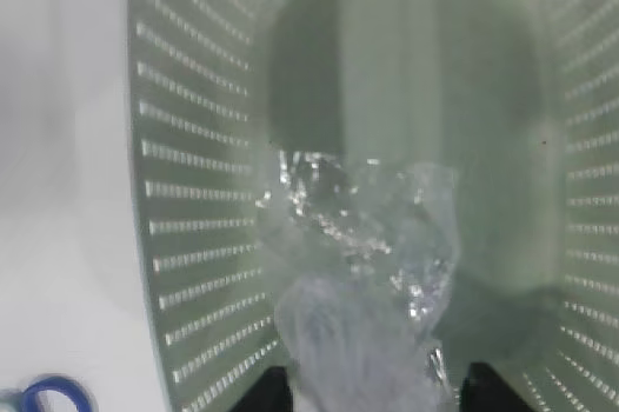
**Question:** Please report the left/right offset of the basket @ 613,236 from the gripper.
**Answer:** For the basket @ 613,236: 0.088 m right.

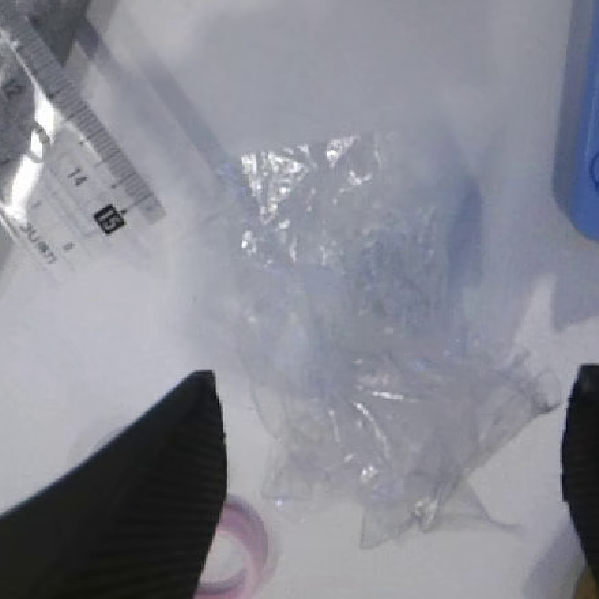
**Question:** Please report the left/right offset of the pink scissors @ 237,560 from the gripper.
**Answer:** For the pink scissors @ 237,560: 0.039 m left.

